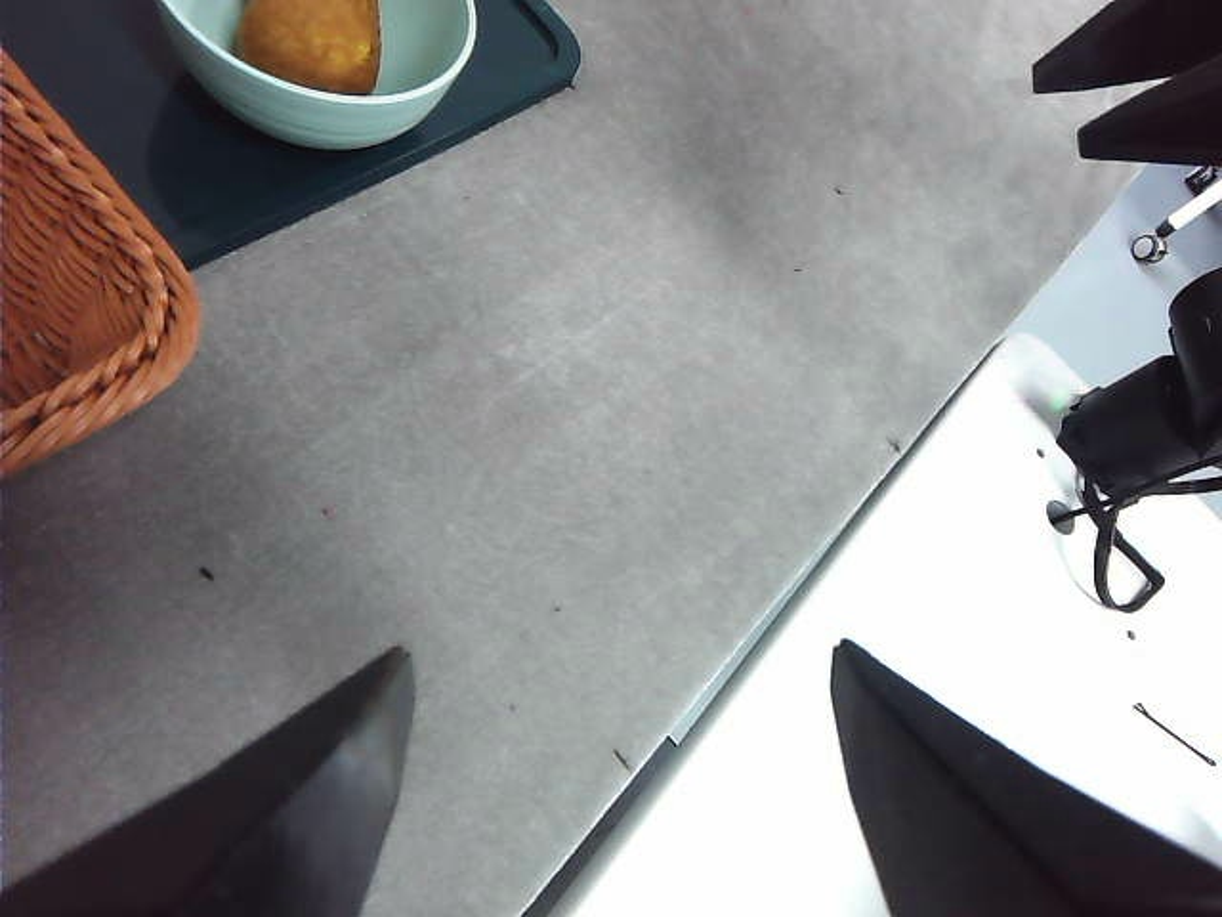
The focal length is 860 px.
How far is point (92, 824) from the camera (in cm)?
24.9
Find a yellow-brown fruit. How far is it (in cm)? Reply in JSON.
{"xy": [310, 39], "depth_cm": 33.2}
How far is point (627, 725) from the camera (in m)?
0.326
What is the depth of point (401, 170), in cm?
38.2
